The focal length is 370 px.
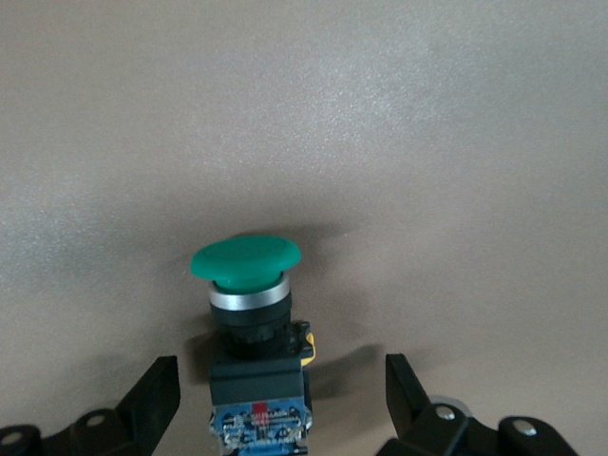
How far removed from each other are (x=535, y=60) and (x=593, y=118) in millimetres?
35

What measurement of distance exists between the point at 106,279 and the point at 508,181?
6.70 inches

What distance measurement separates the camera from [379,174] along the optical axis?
148 mm

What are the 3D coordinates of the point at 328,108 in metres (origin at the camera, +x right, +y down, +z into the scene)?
(0.009, -0.047, 0.143)

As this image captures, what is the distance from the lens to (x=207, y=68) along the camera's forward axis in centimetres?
13.8

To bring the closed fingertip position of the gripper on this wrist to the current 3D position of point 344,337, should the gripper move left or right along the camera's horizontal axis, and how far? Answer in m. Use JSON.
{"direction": "right", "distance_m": 0.027}

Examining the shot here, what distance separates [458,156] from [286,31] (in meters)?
0.083

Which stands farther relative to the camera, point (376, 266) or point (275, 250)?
point (376, 266)

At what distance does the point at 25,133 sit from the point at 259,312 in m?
0.113

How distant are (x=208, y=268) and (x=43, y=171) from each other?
0.079m

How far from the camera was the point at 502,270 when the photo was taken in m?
0.157

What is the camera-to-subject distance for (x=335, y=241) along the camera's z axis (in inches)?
5.97

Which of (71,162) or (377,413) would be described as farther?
(377,413)

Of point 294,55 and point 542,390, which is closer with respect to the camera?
point 294,55

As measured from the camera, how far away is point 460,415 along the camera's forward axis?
0.103 meters

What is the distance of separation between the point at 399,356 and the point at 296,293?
0.048 metres

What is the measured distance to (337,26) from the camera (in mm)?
138

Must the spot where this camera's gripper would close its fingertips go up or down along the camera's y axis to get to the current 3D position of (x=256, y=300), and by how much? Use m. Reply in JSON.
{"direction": "up", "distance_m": 0.036}

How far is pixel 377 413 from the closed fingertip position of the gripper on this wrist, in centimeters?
4.9

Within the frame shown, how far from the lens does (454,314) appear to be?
0.159m

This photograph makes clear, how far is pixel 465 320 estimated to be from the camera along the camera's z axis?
0.525 feet

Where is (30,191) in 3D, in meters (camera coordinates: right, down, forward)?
(-0.108, -0.015, 0.142)

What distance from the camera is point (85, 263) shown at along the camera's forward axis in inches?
5.83

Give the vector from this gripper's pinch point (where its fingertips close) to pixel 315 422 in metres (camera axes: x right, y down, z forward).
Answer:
(0.015, 0.027, 0.001)

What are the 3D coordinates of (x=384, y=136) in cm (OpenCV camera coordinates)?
(3.1, -3.7, 14.6)
